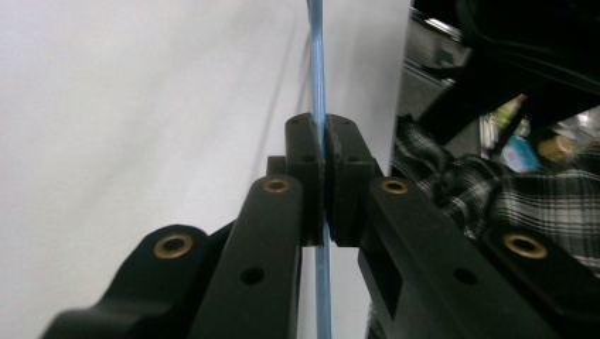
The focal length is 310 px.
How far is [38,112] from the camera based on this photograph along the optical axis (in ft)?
0.67

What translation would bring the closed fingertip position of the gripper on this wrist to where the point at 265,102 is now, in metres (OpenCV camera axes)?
(-0.035, -0.054, 0.160)

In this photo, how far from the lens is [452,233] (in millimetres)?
64

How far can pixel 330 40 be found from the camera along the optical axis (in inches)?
12.84

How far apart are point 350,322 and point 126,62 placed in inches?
10.18

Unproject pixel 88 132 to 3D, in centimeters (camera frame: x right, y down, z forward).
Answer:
(-14.5, -2.6, 20.9)

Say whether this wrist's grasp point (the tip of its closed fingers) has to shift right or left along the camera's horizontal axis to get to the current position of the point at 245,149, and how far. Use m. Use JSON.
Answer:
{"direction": "left", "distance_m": 0.048}

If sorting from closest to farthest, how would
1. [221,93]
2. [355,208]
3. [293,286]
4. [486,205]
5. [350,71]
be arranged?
[293,286], [355,208], [221,93], [486,205], [350,71]

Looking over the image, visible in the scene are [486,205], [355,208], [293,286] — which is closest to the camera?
[293,286]

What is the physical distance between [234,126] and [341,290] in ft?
0.50

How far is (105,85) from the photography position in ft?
0.74

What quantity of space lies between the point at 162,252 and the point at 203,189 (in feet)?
0.54

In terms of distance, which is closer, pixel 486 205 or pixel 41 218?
pixel 41 218

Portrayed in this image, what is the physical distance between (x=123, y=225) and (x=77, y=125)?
79 millimetres

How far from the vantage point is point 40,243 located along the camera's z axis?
176 millimetres

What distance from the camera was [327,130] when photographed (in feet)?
0.36

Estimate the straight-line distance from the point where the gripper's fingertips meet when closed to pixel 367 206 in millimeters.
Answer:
33

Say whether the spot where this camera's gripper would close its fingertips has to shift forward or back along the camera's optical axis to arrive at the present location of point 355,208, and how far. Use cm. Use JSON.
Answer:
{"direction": "back", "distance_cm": 1.8}

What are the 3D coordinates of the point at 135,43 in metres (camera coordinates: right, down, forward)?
(-0.134, -0.103, 0.247)

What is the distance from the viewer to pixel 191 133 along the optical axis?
0.23 meters

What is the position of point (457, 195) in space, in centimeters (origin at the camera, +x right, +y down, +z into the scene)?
(14.8, 2.4, 28.8)

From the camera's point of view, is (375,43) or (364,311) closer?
(364,311)

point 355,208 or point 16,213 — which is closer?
point 355,208

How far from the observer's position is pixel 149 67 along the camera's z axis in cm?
24.3

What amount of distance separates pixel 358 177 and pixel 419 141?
0.26 m

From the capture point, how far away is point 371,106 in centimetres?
30.9

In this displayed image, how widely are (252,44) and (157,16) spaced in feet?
0.27
